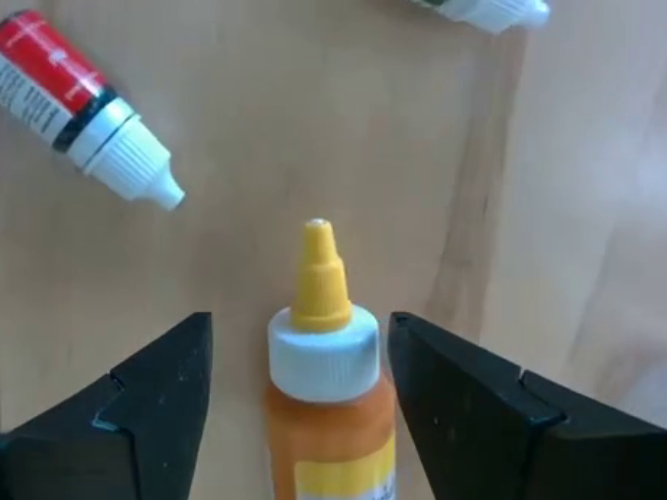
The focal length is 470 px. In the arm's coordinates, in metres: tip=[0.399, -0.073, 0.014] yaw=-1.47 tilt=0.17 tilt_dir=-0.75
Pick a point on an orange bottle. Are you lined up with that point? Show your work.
Orange bottle: at (323, 390)
Going straight down, the gripper lands at: (312, 338)
Error right in the picture ≈ 0.001 m
Error up in the picture ≈ -0.009 m
Picture right, in the arm's axes = (cos(yaw), sin(yaw)) = (cos(-1.47), sin(-1.47)) = (0.101, -0.995)
Picture up, in the arm's axes = (-sin(yaw), cos(yaw)) = (0.995, 0.101)
Move = error right × picture right + error up × picture up = 0.001 × (0.101, -0.995) + (-0.009) × (0.995, 0.101) = (-0.009, -0.002) m
Goal = tip + move = (0.399, -0.073) + (-0.009, -0.002) = (0.390, -0.075) m
Length of the move = √((-0.009)² + (-0.002)²) = 0.009 m
Lined up (within 0.02 m)? 0.009 < 0.02, so yes
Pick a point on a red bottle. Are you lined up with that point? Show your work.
Red bottle: at (67, 94)
Going straight down, the gripper lands at: (312, 338)
Error right in the picture ≈ -0.051 m
Error up in the picture ≈ 0.052 m
Picture right, in the arm's axes = (cos(yaw), sin(yaw)) = (cos(-1.47), sin(-1.47)) = (0.101, -0.995)
Picture up, in the arm's axes = (-sin(yaw), cos(yaw)) = (0.995, 0.101)
Move = error right × picture right + error up × picture up = -0.051 × (0.101, -0.995) + 0.052 × (0.995, 0.101) = (0.047, 0.056) m
Goal = tip + move = (0.399, -0.073) + (0.047, 0.056) = (0.446, -0.017) m
Length of the move = √(0.047² + 0.056²) = 0.073 m
Lined up (within 0.02 m)? 0.073 ≥ 0.02, so no
